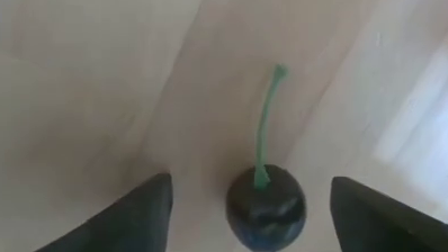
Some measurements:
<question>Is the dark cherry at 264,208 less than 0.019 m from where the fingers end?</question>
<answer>Yes</answer>
